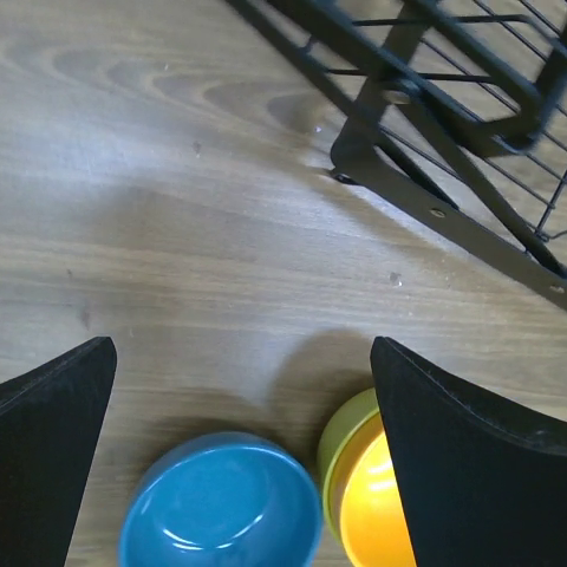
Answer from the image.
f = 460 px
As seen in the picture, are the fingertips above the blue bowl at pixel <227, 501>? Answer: Yes.
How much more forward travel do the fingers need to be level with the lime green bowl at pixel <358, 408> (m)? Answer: ~0.041 m.
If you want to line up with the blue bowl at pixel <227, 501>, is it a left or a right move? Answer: Left.
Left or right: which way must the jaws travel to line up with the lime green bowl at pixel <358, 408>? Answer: Right.
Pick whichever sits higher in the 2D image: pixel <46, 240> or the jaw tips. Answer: Pixel <46, 240>.
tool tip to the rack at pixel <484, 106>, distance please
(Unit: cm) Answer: ~25.5 cm.
